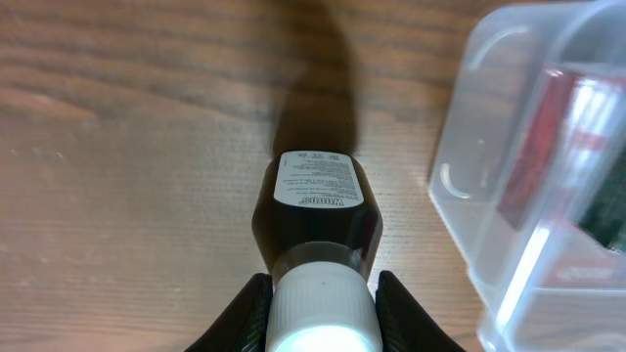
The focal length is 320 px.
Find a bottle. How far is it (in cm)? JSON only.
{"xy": [316, 219], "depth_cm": 12.1}
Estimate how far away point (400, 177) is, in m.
0.19
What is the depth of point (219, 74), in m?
0.16
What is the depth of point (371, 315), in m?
0.08
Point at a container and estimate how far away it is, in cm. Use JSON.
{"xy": [526, 179], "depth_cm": 17.3}
